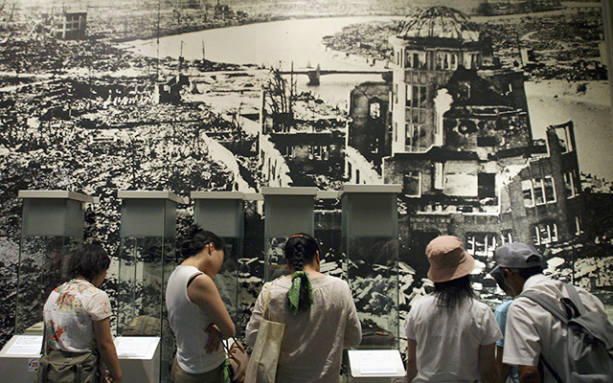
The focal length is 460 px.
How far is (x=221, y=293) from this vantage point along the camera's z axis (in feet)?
14.2

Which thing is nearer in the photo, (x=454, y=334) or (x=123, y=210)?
(x=454, y=334)

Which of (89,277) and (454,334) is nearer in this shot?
(454,334)

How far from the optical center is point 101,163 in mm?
5062

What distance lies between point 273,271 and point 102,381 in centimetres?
164

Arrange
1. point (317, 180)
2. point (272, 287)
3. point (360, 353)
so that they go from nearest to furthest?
point (272, 287)
point (360, 353)
point (317, 180)

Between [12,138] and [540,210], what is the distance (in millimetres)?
5783

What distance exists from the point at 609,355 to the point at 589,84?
12.3 feet

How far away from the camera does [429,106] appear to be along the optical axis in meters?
5.04

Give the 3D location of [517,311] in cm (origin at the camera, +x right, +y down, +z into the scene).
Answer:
(109, 62, 238)

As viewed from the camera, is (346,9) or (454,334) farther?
(346,9)

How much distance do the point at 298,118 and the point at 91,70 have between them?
2.41m

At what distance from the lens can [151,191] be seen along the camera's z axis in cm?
423

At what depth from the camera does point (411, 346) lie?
274 cm

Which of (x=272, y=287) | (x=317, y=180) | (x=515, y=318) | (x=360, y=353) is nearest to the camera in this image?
(x=515, y=318)

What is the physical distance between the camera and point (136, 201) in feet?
14.0

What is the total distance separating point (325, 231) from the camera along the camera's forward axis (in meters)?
4.81

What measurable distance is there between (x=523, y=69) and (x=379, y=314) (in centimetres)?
317

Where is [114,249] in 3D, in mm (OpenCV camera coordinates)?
(-2059, 621, 4973)

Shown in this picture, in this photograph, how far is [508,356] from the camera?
2.34m

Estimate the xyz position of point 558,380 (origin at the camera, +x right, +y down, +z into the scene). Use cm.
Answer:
(125, 94, 230)

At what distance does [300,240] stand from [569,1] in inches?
176

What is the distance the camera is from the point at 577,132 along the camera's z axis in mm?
4992
